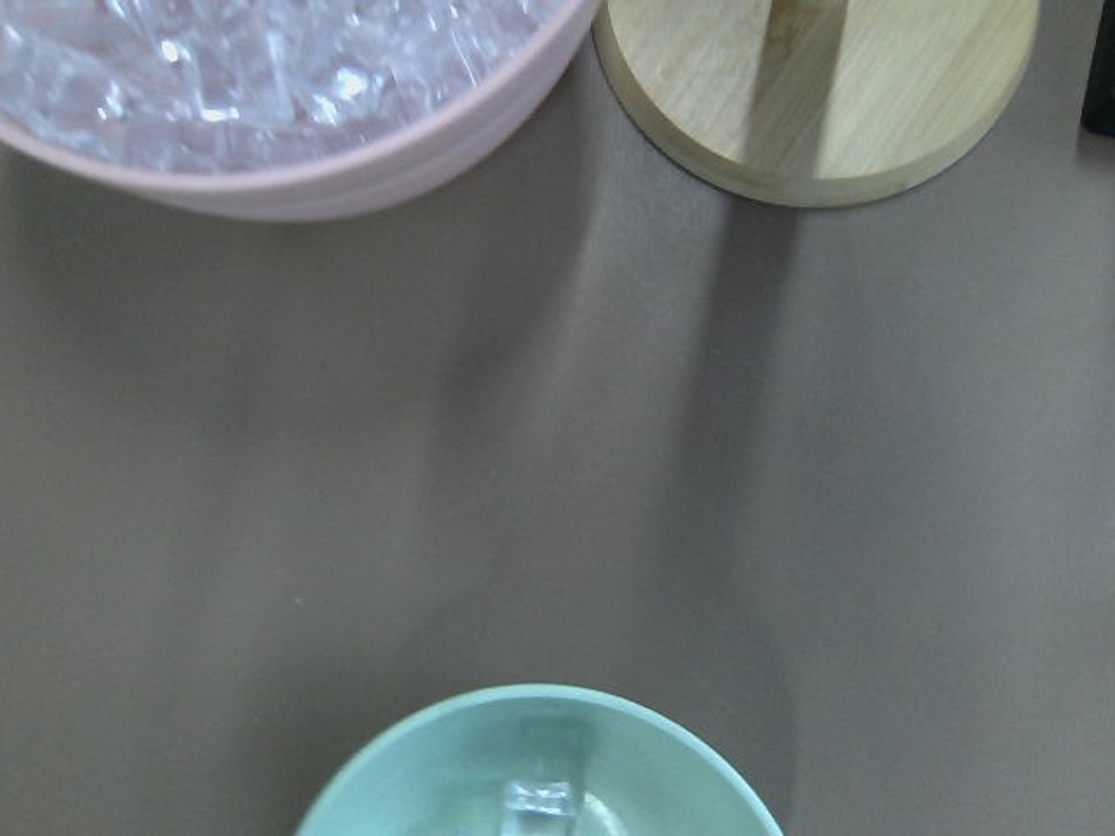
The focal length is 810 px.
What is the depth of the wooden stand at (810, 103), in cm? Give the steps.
Actual span ≈ 12.8 cm
Opposite edges: (622, 103), (1006, 103)
Span in the image = 1006 - 622 = 384 px
Depth = focal length · actual span / span in the image = 810 · 12.8 / 384 = 27.0 cm
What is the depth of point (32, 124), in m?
0.196
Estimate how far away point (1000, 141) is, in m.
0.276
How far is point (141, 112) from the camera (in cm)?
21.2
